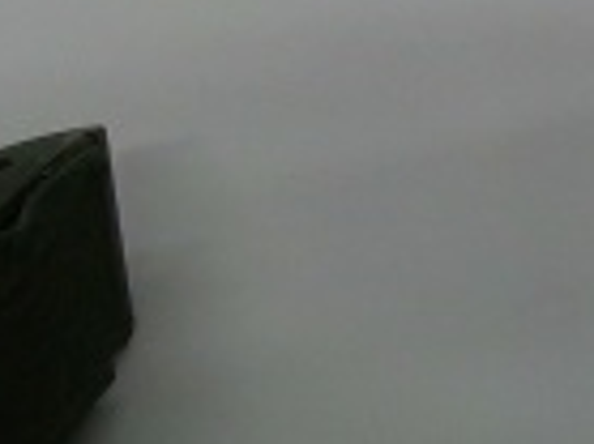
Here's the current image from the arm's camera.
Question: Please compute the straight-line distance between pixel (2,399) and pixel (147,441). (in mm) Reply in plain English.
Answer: Estimated: 35 mm.

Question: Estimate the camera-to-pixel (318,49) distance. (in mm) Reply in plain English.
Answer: It's roughly 124 mm from the lens.

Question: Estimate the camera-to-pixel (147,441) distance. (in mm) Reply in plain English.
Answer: Close to 111 mm.

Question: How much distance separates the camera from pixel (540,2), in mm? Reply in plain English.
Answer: 120 mm or so.

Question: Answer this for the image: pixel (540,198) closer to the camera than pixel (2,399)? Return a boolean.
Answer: false

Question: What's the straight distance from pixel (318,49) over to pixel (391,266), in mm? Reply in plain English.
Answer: About 32 mm.

